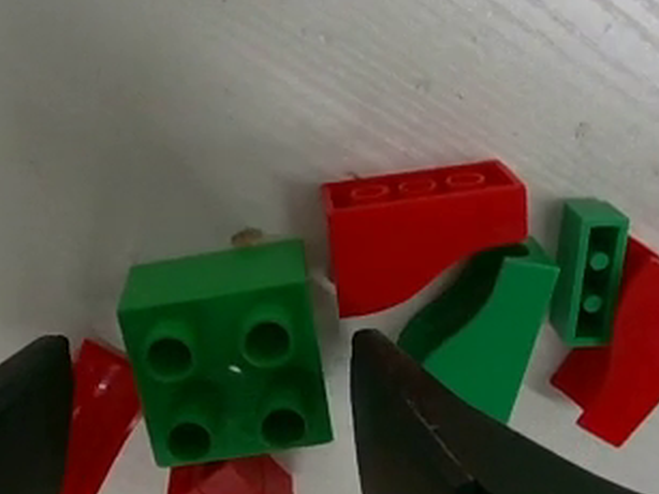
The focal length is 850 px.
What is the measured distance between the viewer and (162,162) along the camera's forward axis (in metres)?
0.144

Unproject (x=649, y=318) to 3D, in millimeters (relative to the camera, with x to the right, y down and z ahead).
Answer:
(53, 12, 148)

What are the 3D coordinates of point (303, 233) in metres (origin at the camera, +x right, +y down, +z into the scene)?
(-0.005, -0.002, 0.152)

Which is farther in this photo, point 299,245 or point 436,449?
point 299,245

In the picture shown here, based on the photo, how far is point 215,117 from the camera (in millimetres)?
142

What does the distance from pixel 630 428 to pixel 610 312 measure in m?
0.022

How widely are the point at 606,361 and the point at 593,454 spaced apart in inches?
1.22

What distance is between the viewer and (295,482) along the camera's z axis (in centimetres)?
17.2

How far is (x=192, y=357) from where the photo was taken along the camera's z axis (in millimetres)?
134

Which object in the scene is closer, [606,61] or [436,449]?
[436,449]

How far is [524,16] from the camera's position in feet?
0.464

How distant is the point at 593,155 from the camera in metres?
0.152

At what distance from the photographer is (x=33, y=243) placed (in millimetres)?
148

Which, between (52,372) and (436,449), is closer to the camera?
(436,449)

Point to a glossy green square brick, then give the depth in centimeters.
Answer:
(220,346), 13.7 centimeters

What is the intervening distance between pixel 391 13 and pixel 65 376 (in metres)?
0.079

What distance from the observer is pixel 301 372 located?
0.140 meters

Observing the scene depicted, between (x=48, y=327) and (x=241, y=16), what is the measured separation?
0.220 feet
